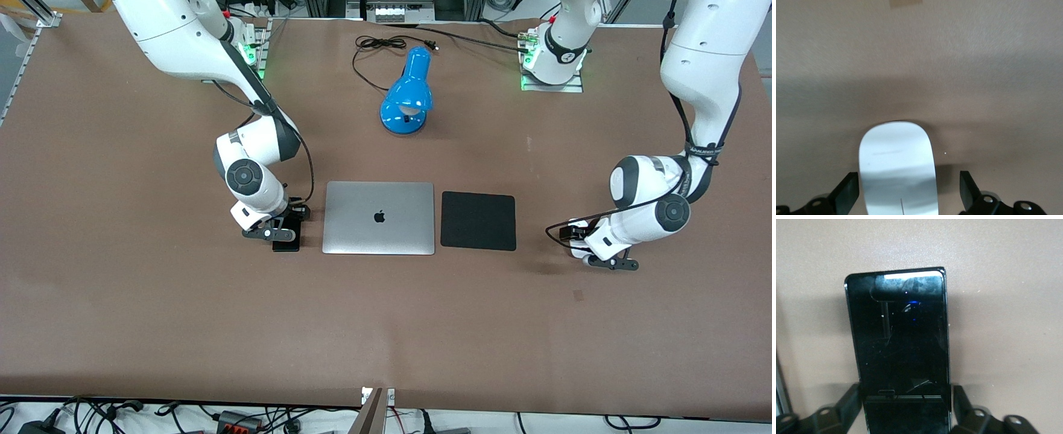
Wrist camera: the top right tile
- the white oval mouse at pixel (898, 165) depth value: 0.136 m
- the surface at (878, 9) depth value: 0.124 m
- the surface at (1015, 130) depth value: 0.154 m
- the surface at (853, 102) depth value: 0.138 m
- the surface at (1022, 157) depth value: 0.161 m
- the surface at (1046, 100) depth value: 0.149 m
